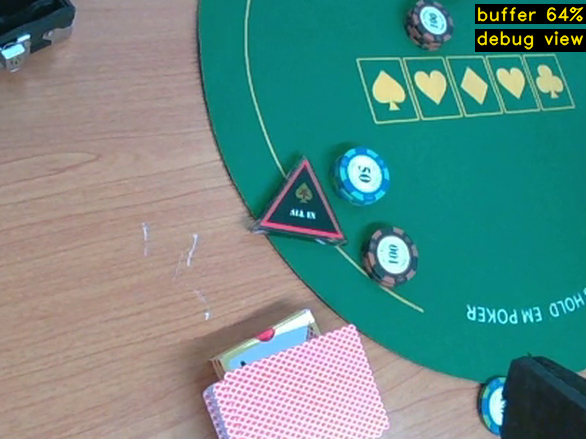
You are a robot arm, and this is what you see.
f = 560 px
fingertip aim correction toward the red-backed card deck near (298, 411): 3 cm to the right and 17 cm down
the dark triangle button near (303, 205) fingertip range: 28 cm
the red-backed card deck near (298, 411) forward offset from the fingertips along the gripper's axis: 16 cm
